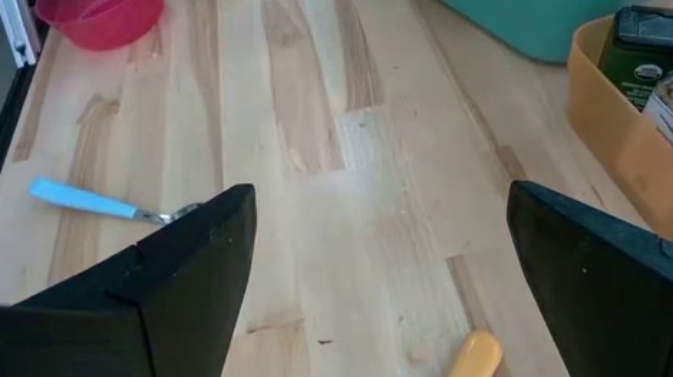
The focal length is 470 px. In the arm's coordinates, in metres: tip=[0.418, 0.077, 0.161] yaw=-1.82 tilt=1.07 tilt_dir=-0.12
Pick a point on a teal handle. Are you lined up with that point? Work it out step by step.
Teal handle: pixel (59, 194)
Spot straight below the gripper: (446, 374)
Offset right in the picture: about -0.261 m
Offset up in the picture: about 0.124 m
Picture right, in the arm's axes = (cos(yaw), sin(yaw)) = (cos(-1.82), sin(-1.82)) = (-0.247, -0.969)
Picture up, in the arm's axes = (-sin(yaw), cos(yaw)) = (0.969, -0.247)
Move = offset right * picture right + offset up * picture up = -0.261 * (-0.247, -0.969) + 0.124 * (0.969, -0.247) = (0.185, 0.222) m
Target = tip + move = (0.418, 0.077) + (0.185, 0.222) = (0.603, 0.299) m
Length of the move = sqrt(0.185^2 + 0.222^2) = 0.289 m
Lined up (within 0.02 m)? 0.289 >= 0.02, so no
